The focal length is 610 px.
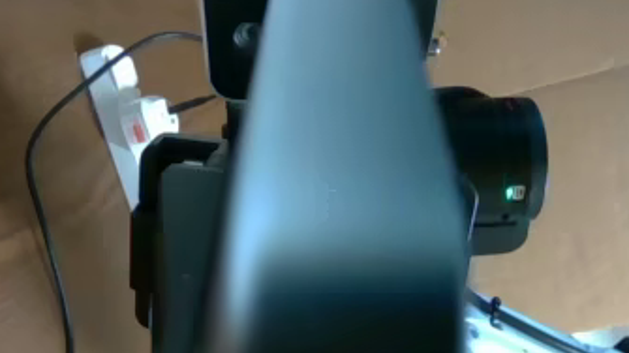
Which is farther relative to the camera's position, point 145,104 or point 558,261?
point 558,261

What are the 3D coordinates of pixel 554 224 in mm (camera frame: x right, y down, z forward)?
(367, 72, 931)

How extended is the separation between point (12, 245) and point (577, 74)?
77.0cm

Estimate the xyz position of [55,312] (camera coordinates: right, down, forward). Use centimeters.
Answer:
(-19.1, 10.0, 45.4)

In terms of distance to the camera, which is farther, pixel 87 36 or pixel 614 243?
pixel 614 243

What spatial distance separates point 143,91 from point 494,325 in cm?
50.5

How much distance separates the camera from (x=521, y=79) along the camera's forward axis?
895 millimetres

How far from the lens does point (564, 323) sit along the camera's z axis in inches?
37.37

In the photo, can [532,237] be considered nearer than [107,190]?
No

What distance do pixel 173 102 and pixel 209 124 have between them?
0.354 feet

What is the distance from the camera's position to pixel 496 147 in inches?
9.88

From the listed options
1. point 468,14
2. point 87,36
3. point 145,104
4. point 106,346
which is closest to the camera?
point 106,346

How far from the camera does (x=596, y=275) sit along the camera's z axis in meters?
0.93

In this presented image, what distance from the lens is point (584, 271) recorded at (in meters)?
0.93

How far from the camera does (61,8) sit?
567 millimetres

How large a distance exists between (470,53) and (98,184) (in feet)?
1.91

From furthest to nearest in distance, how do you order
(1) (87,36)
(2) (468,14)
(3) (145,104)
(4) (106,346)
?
1. (2) (468,14)
2. (1) (87,36)
3. (3) (145,104)
4. (4) (106,346)

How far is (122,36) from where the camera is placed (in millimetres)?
684

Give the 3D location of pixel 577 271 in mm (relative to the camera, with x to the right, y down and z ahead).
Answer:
(403, 145, 936)

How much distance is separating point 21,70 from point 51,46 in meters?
0.06

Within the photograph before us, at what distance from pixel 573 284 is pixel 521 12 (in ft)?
1.38

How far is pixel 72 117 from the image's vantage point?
539mm

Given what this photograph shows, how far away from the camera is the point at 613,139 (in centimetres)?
89.0
